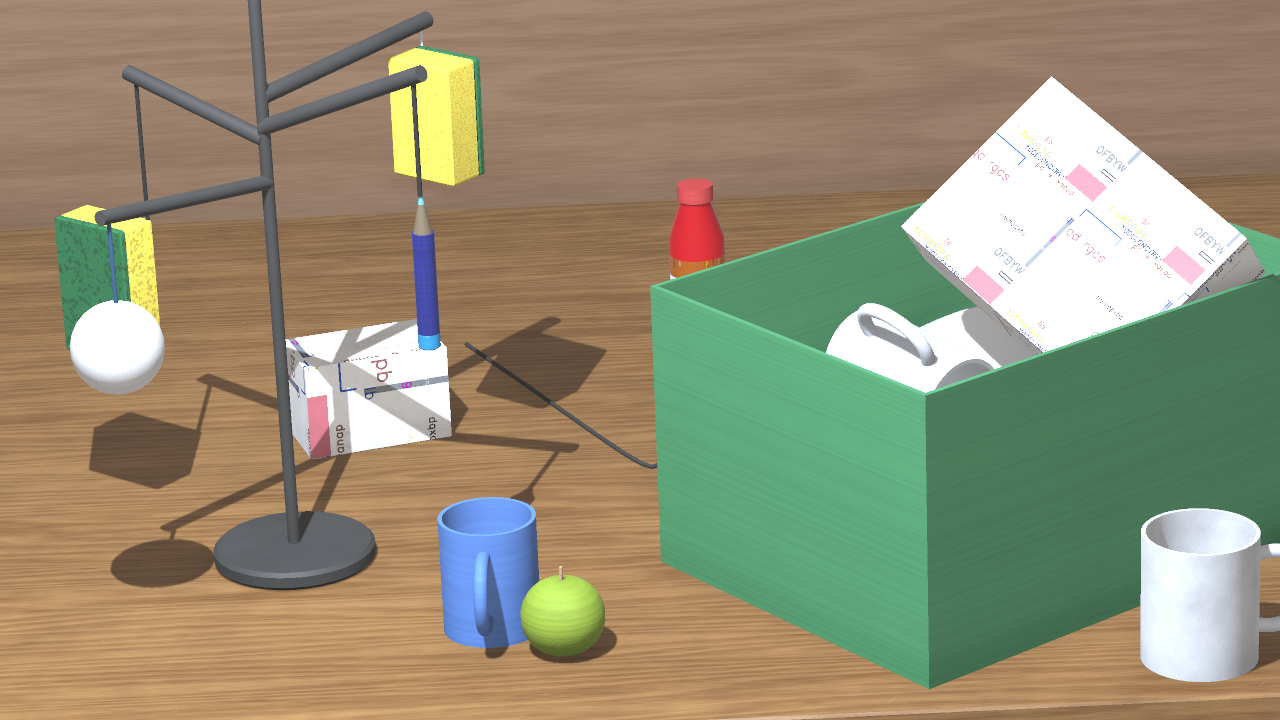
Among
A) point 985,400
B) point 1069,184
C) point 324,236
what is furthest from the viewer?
point 324,236

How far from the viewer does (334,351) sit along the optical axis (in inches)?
130.69

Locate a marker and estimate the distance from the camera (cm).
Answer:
(425, 281), 295.0 cm

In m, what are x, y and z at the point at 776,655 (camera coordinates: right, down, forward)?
(0.097, 0.210, 2.940)

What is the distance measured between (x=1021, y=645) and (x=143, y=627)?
0.64 metres

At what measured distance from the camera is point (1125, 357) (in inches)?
114.76

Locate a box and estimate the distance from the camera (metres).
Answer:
(366, 390), 3.310 metres

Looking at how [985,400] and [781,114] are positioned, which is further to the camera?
[781,114]

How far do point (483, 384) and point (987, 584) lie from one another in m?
0.69

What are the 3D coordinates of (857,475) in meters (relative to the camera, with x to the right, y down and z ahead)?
(0.152, 0.080, 2.882)

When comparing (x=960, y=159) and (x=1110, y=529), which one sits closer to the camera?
(x=1110, y=529)

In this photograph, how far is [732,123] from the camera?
3.85m

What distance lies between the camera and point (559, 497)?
126.89 inches

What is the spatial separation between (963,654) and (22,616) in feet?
2.30

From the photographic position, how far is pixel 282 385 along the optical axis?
3.08 metres

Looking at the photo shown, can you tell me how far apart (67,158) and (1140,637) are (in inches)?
52.86

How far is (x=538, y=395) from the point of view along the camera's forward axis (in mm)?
3422

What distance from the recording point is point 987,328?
3179mm

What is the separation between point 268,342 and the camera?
3.57m
